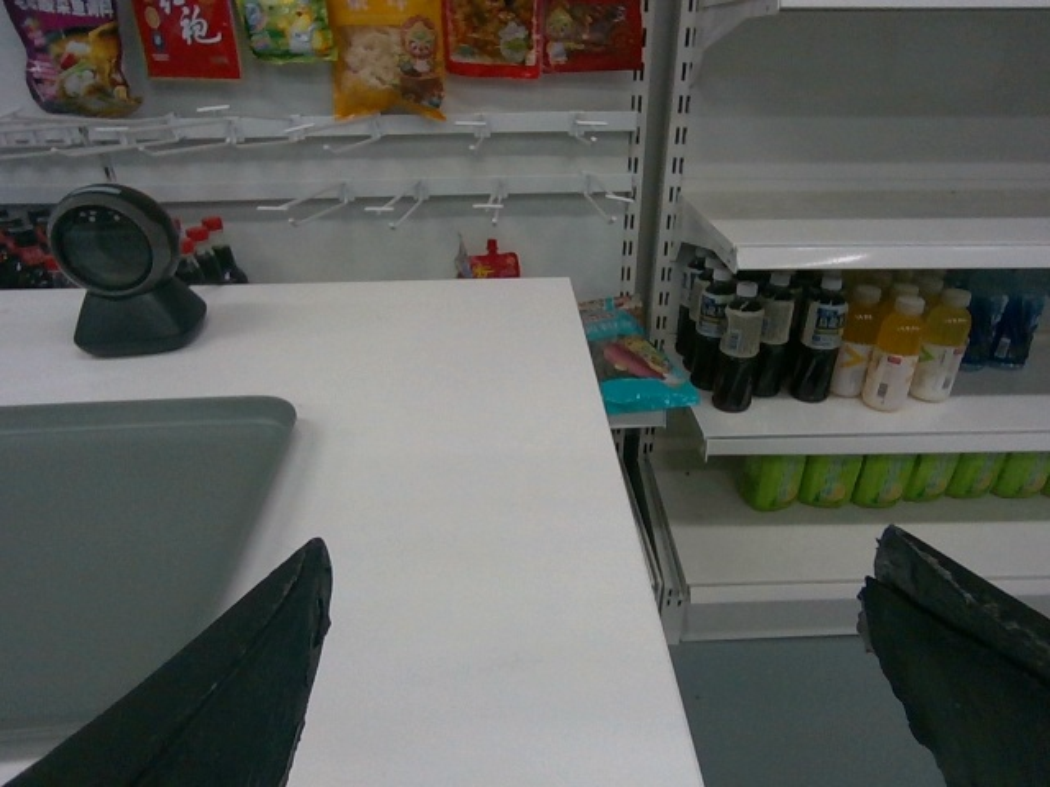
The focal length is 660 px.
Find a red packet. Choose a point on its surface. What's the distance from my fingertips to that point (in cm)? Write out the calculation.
Where the fingertips would meet: at (593, 553), depth ≈ 10.1 cm
Red packet: at (186, 36), depth ≈ 96.7 cm
Ahead = object depth - fingertip depth = 96.7 - 10.1 = 86.6 cm
Right of the fingertips ≈ -52.4 cm
Down from the fingertips ≈ -56.7 cm
Distance = √(ahead² + right² + down²) = √(86.6² + (-52.4)² + (-56.7)²) = 116.0 cm
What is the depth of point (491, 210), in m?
1.163
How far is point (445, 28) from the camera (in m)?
0.976
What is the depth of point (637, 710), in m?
0.276
